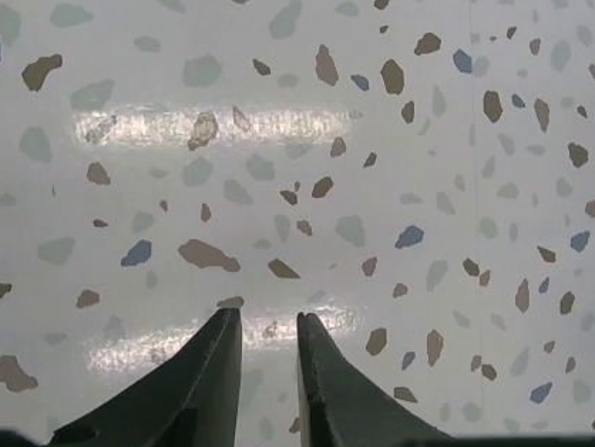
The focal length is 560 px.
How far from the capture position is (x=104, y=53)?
0.245 meters

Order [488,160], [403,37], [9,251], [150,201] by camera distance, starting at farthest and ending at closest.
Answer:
[488,160], [403,37], [150,201], [9,251]

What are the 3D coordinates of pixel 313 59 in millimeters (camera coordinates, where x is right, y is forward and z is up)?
(8, 285, 84)

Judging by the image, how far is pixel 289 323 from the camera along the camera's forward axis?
0.931 ft

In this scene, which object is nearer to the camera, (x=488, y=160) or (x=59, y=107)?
(x=59, y=107)

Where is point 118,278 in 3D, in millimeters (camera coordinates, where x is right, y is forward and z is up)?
(-81, 250, -25)

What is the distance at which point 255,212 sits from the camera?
0.902 feet

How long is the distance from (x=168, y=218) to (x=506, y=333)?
0.718 feet

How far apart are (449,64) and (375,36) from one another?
0.050 metres

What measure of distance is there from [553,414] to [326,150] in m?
0.236

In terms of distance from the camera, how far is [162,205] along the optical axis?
0.843 ft

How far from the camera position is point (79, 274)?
0.243 metres

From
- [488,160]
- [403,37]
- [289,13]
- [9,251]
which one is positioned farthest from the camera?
[488,160]

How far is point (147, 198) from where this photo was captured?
10.01 inches

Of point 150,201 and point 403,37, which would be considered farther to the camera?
point 403,37

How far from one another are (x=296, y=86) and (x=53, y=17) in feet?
0.377

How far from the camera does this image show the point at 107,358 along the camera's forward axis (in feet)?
0.818

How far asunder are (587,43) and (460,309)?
19.6 centimetres

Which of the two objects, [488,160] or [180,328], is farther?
[488,160]

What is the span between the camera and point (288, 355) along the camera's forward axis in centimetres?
28.5

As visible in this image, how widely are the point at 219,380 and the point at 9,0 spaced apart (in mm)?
195

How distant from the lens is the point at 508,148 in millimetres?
337

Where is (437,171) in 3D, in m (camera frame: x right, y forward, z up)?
(0.080, 0.318, 0.030)
